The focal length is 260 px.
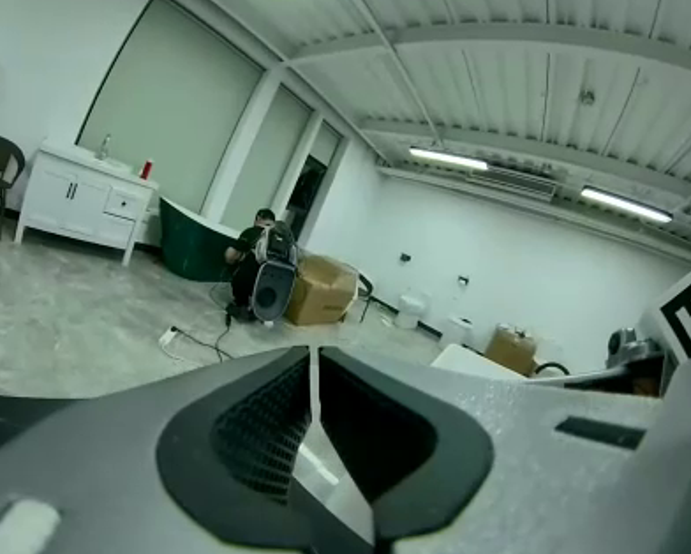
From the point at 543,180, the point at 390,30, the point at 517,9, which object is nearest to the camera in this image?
the point at 517,9

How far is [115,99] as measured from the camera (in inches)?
63.60

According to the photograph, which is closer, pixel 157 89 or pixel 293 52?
pixel 157 89

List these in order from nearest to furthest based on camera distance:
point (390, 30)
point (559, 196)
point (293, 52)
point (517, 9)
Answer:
1. point (517, 9)
2. point (390, 30)
3. point (293, 52)
4. point (559, 196)

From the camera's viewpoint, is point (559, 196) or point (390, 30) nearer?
point (390, 30)

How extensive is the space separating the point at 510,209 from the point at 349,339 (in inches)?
137.44

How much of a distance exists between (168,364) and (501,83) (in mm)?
3480

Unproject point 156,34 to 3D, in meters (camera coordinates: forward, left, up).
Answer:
(1.537, 1.851, 2.290)

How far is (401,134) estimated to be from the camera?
3.539m

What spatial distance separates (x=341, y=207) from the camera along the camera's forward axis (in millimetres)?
4790

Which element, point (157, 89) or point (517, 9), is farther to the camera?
point (157, 89)

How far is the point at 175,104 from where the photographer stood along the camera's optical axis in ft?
6.860

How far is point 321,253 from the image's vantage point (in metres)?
4.904

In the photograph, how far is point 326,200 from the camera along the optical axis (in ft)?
14.480

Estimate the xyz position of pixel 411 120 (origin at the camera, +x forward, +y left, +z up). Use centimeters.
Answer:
(342.2, -101.4, 223.4)

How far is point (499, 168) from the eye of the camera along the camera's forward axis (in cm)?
336.4

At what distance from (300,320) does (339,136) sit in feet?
10.698

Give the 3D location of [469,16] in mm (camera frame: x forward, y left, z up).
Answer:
(1354, -1023, 1909)

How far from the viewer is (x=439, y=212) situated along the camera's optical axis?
4.761 meters

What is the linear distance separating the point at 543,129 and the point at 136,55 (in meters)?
4.363

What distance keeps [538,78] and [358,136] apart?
3.150 m

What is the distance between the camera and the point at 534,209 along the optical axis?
3.655m

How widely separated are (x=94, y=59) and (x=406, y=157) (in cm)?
500.1
